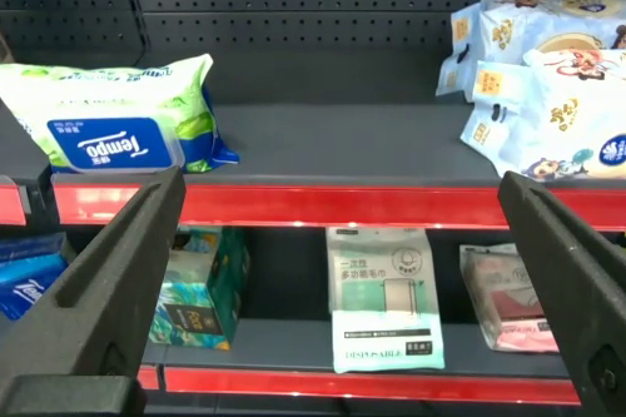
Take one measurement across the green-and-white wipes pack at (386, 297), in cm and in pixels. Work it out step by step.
Physical size: about 16.8 cm
Edge pixels: (329, 300), (436, 295)
Size in the image = sqrt((436 - 329)^2 + (300 - 295)^2) = 107 px
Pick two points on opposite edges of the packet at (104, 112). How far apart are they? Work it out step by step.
Physical size: about 9.2 cm
Edge pixels: (103, 68), (107, 172)
Size in the image = sqrt((107 - 103)^2 + (172 - 68)^2) = 104 px
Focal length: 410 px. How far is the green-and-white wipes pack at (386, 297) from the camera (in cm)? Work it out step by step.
Distance from the camera = focal length * physical size / size in the image = 410 * 16.8 / 107 = 64.4 cm
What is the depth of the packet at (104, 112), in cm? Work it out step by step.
Distance from the camera = focal length * physical size / size in the image = 410 * 9.2 / 104 = 36.3 cm
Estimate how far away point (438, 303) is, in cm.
72.2
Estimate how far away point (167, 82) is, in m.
0.33
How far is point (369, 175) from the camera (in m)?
0.38
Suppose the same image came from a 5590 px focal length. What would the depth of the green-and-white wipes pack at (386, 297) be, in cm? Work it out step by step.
Distance from the camera = focal length * physical size / size in the image = 5590 * 16.8 / 107 = 877.7 cm
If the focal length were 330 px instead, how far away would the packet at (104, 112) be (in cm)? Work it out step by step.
Distance from the camera = focal length * physical size / size in the image = 330 * 9.2 / 104 = 29.2 cm
